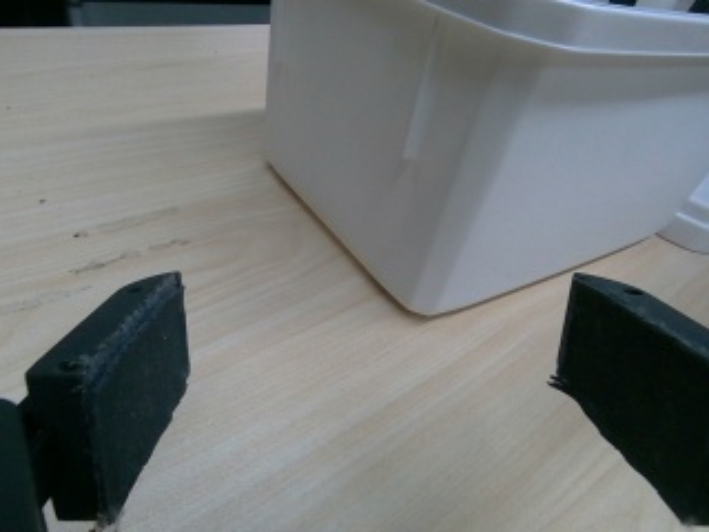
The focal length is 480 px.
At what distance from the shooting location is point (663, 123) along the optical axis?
22.1cm

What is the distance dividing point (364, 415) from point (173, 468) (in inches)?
2.69

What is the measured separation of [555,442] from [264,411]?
0.111 m

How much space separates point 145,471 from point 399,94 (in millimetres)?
158

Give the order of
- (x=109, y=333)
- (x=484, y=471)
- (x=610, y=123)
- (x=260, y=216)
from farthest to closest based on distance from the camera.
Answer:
(x=260, y=216), (x=610, y=123), (x=484, y=471), (x=109, y=333)

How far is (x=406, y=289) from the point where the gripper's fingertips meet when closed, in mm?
104

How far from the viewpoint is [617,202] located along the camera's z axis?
250 mm

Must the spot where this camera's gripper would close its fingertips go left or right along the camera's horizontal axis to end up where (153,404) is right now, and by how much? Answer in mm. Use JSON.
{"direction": "left", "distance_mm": 39}

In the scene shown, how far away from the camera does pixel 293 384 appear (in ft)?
0.600

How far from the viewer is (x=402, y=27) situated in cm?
17.1

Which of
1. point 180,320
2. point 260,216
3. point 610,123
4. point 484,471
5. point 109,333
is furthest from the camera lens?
point 260,216

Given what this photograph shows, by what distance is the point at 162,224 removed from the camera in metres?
0.238

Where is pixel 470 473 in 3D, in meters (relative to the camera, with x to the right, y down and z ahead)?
(0.041, 0.073, 0.170)

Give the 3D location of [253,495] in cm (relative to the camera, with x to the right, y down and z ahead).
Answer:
(-3.2, 7.2, 14.9)

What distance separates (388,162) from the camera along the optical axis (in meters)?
0.200

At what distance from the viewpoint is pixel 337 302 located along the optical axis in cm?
22.2

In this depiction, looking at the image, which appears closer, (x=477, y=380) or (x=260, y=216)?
(x=477, y=380)

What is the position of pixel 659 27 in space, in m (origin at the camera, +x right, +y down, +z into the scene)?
(0.103, -0.081, 0.167)

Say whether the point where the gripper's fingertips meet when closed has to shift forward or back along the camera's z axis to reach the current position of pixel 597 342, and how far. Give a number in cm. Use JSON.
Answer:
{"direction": "back", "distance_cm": 2.2}

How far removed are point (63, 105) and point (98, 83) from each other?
0.146 feet

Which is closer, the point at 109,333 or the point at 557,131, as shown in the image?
the point at 109,333

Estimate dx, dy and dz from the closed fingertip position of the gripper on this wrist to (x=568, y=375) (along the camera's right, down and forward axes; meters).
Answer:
(0.039, 0.015, -0.014)

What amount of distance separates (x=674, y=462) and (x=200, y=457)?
5.15 inches

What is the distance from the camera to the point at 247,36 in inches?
19.39

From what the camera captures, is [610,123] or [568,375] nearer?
[568,375]

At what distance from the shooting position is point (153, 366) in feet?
0.265

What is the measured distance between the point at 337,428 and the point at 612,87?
159 mm
